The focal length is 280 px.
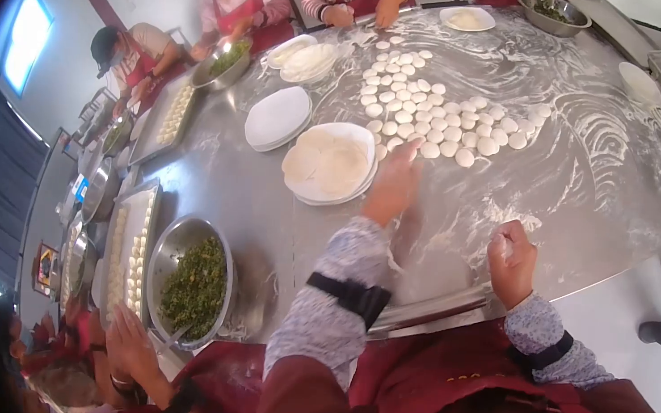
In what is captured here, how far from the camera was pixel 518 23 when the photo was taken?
564 millimetres

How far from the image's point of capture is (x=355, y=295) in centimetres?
30.8

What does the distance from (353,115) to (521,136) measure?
374mm

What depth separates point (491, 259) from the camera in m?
0.29

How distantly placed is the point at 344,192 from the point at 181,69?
54.22 inches

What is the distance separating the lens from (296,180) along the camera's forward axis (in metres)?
0.53

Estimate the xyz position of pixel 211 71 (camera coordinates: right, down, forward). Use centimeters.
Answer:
(-49.2, -51.1, 91.1)

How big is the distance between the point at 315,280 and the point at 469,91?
20.65 inches

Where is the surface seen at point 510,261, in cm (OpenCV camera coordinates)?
(21.6, 7.0, 27.8)

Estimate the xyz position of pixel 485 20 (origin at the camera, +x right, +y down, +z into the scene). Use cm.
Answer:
(43.7, -56.7, 58.7)

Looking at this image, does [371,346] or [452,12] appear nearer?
[371,346]

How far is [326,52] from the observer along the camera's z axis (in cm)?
68.3

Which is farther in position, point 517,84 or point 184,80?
point 184,80

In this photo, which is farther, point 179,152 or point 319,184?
point 179,152

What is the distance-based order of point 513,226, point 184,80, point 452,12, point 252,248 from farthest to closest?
point 184,80
point 452,12
point 252,248
point 513,226

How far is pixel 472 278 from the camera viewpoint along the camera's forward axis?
0.39m

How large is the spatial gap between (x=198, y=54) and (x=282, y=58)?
39.4cm

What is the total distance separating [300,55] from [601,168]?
32.50 inches

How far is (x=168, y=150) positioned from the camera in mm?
827

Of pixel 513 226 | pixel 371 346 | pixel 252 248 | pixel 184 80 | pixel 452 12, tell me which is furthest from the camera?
pixel 184 80

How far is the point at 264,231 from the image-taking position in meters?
0.56

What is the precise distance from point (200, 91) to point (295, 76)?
0.46 metres

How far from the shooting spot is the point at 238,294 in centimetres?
52.9
